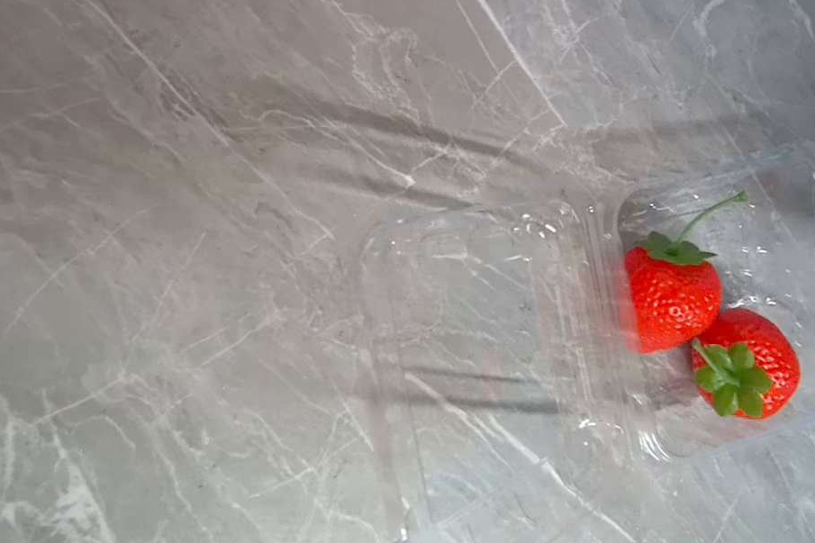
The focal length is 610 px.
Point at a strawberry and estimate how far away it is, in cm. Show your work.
Position in the image: (741, 356)
Endpoints: (709, 402), (780, 330)
Size in the image = sqrt((780 - 709)^2 + (402 - 330)^2) = 101 px
Real size ≈ 3.8 cm
Distance from the camera = focal length * real size / size in the image = 610 * 3.8 / 101 = 23.0 cm
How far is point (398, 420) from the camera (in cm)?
22.7
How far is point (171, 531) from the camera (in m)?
0.204
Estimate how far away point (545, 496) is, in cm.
24.1
